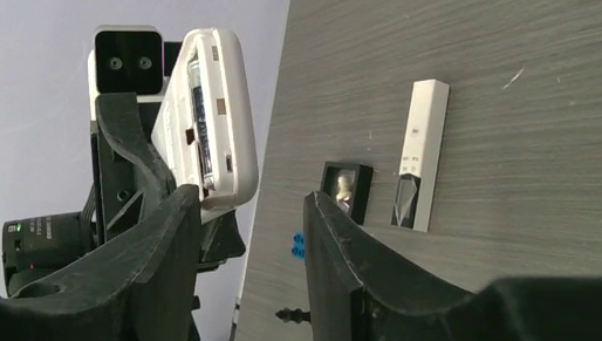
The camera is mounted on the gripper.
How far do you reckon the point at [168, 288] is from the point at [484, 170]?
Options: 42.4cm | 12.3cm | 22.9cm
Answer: 42.4cm
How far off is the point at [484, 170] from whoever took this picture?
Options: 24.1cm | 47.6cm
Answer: 47.6cm
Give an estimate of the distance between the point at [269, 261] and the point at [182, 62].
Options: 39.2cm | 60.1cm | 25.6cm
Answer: 60.1cm
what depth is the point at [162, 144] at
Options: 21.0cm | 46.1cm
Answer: 21.0cm
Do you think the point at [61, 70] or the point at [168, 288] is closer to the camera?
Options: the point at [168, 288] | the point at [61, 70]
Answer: the point at [168, 288]
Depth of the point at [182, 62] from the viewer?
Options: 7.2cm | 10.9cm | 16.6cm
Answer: 16.6cm
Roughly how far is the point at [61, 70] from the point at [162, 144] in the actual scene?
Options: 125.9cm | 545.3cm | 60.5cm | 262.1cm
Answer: 60.5cm
